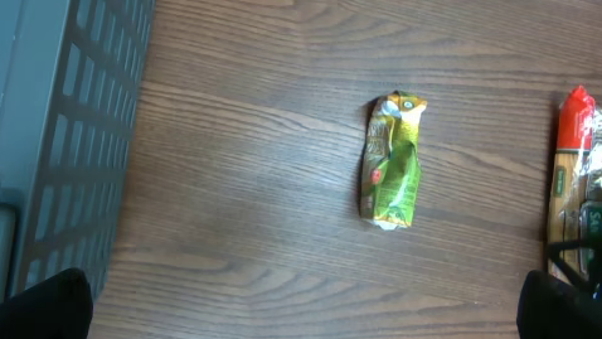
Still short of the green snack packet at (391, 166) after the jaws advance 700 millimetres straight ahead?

No.

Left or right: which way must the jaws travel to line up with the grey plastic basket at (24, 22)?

It's left for the grey plastic basket at (24, 22).

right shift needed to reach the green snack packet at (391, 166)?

Yes.

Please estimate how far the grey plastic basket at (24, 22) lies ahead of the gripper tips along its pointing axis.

0.112 metres in the pointing direction.

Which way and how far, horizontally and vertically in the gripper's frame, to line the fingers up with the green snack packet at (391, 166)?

You'd move 0.087 metres right and 0.118 metres down.

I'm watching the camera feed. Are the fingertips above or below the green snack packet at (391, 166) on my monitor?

The fingertips appear below the green snack packet at (391, 166) in the picture.

